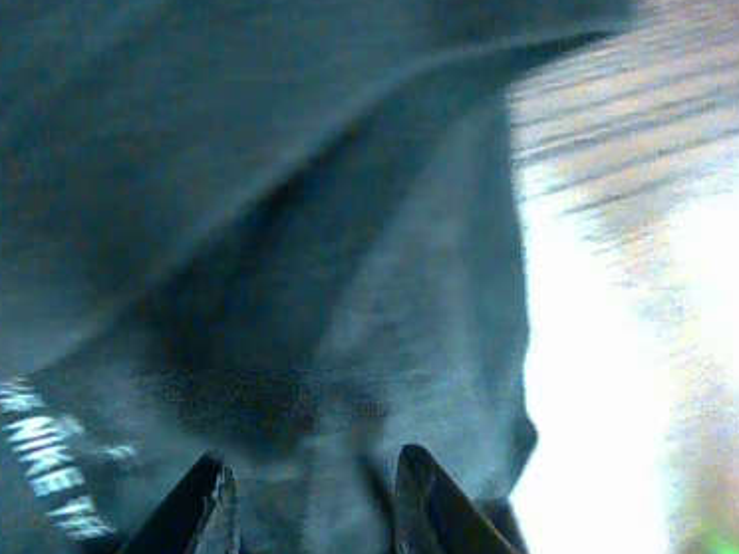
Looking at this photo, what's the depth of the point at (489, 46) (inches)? Close to 6.0 inches.
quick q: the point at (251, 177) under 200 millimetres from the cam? Yes
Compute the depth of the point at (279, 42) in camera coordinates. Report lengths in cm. The depth is 13.8 centimetres.
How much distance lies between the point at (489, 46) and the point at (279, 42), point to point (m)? 0.050 metres
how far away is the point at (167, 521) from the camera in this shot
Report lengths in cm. The depth is 7.0 centimetres.
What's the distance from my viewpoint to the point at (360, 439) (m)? Around 0.182 metres.
